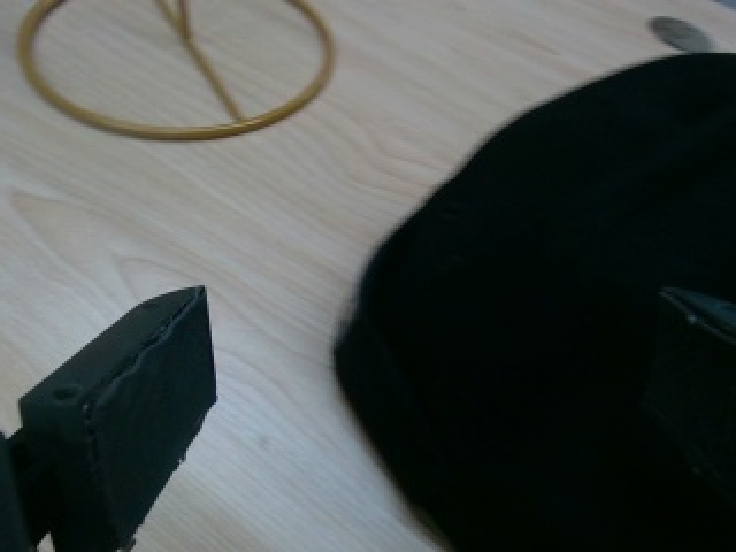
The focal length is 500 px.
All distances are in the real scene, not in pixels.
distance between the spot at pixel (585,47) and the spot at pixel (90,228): 12 inches
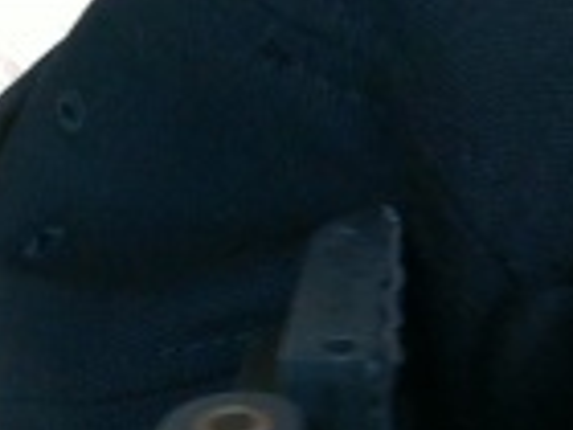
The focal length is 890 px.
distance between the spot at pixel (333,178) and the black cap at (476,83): 1 inch
